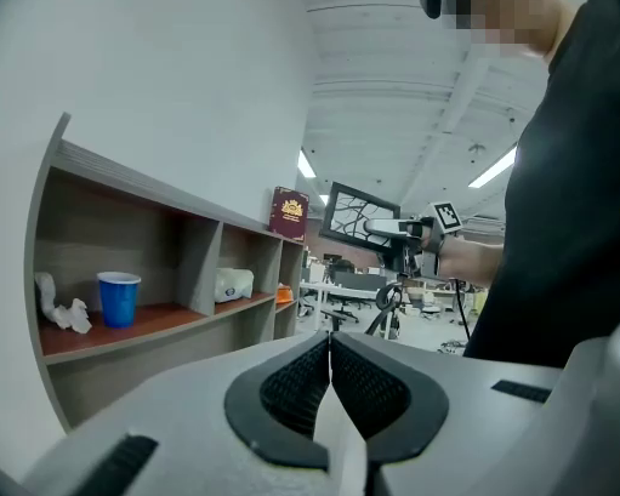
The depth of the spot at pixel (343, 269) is 3.71 m.
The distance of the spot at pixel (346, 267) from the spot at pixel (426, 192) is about 2.41 m.
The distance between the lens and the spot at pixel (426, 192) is 3.40 m.
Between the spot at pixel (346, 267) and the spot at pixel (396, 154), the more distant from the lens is the spot at pixel (346, 267).
